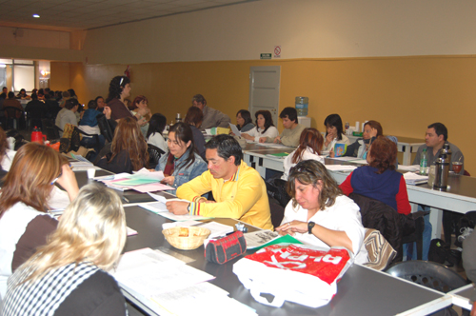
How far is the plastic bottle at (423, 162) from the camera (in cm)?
403.9
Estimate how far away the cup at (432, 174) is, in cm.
363.3
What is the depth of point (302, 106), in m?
7.97
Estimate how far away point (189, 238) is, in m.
1.89
